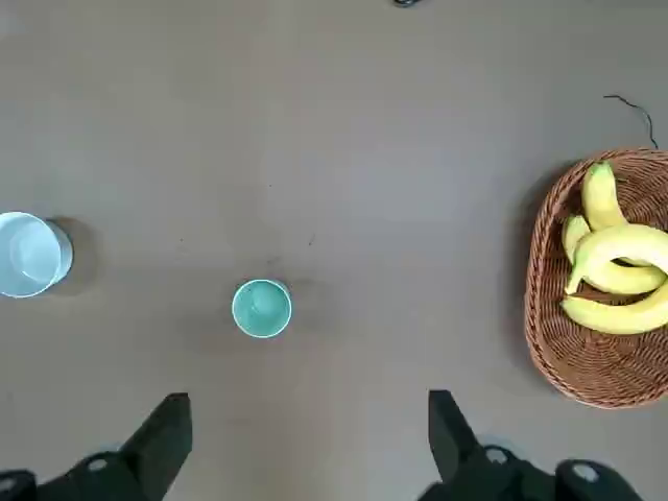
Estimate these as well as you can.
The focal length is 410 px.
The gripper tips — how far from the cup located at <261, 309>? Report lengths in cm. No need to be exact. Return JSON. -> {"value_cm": 44}
